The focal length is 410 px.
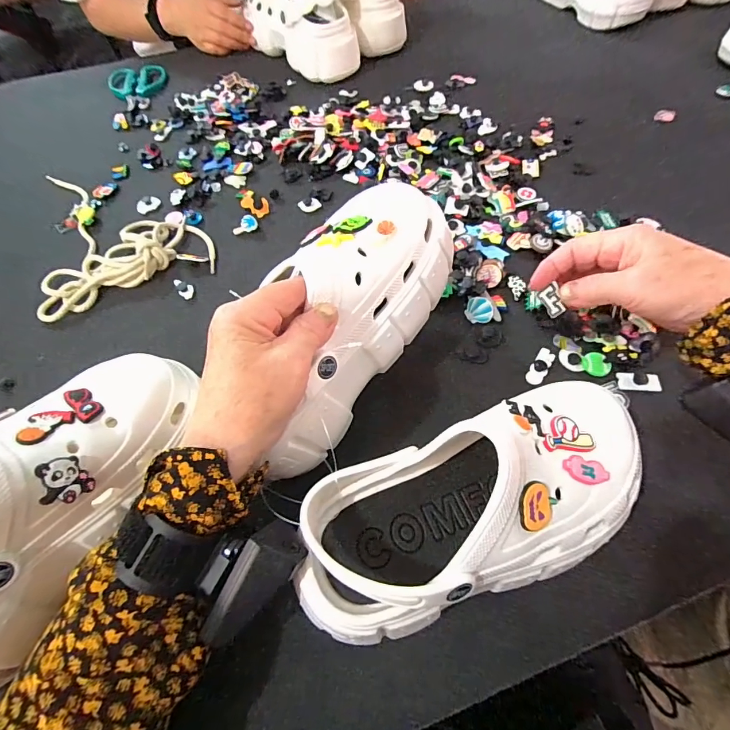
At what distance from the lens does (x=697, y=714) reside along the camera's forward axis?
2.286ft

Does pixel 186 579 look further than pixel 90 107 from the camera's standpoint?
No

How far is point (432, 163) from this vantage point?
528 millimetres

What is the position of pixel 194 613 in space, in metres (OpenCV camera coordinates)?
(-0.095, 0.138, 0.227)

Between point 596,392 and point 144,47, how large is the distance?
1.08 m

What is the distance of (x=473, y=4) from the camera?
76.9 centimetres

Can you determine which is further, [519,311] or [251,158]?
[251,158]

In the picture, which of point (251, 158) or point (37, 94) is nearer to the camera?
point (251, 158)

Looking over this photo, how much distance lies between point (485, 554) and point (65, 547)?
0.26 meters

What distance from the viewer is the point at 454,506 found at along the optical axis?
0.26 meters

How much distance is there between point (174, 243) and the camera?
470mm

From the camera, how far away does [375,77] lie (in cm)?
64.1

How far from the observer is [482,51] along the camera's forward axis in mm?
668

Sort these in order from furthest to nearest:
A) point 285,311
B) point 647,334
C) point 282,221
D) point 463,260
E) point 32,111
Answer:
1. point 32,111
2. point 282,221
3. point 463,260
4. point 647,334
5. point 285,311

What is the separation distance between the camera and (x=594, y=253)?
0.990 feet

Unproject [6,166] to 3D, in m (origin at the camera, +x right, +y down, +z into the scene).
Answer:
(-0.534, -0.295, 0.606)

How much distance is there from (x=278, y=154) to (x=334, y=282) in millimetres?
386

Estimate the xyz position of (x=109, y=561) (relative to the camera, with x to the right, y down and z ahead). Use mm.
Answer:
(-131, 101, 209)

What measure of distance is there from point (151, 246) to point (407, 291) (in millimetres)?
310

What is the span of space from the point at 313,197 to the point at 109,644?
0.46m

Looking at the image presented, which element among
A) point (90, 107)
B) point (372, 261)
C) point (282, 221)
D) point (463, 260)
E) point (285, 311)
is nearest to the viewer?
point (285, 311)

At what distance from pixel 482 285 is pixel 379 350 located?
0.541 feet

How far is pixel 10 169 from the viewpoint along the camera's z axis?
0.61 meters
